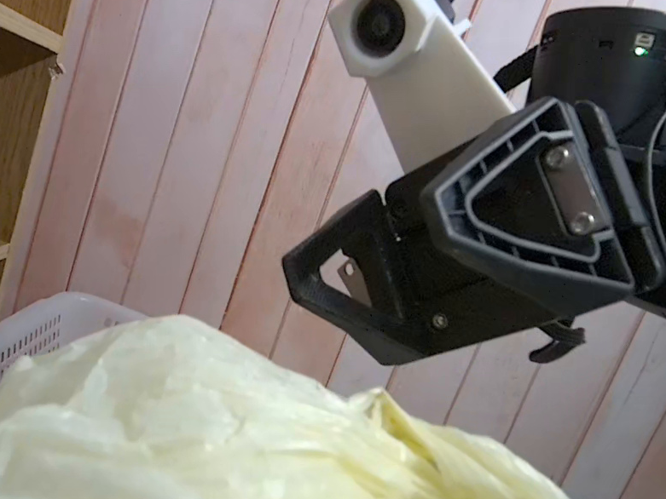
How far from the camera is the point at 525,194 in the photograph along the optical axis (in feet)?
0.666

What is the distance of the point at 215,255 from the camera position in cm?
65.1

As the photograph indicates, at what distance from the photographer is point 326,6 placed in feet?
2.060

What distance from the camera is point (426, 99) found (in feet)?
0.788

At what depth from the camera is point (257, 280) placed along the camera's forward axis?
65.9cm

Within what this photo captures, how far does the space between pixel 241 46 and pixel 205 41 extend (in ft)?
0.129

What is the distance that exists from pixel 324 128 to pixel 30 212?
1.154ft

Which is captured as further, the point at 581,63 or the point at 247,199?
the point at 247,199

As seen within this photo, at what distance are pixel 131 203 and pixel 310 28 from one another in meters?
0.267

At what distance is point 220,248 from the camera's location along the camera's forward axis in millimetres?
650

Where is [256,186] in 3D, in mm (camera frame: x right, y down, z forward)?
(-92, -65, 645)

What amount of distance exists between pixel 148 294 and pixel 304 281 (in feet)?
1.660

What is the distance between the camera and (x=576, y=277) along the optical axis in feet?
0.608

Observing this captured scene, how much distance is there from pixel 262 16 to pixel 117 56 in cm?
16.4

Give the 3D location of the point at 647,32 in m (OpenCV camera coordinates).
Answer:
(0.125, -0.082, 0.268)

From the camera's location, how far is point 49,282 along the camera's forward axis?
63.7 centimetres

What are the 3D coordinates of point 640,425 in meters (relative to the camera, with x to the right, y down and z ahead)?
(0.335, 0.188, 0.709)

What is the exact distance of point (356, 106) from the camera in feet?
2.115

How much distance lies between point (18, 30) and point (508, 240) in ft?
1.022
